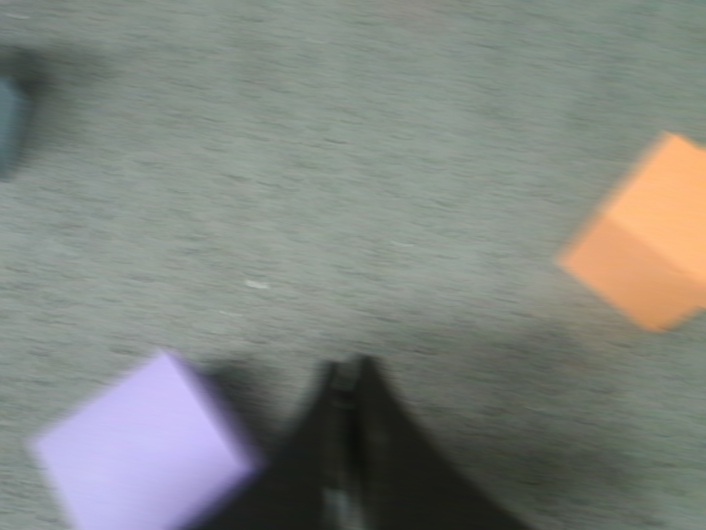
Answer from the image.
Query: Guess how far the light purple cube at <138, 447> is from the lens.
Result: 8.2in
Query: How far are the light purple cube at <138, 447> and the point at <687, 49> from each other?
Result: 15.7in
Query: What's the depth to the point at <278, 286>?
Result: 11.7in
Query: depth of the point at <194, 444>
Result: 8.2in
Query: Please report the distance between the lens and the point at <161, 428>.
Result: 8.3in
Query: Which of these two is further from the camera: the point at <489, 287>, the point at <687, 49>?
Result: the point at <687, 49>
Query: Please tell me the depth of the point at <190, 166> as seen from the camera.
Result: 12.9in
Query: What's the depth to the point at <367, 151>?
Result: 13.1in
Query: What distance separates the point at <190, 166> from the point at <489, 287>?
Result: 7.4in
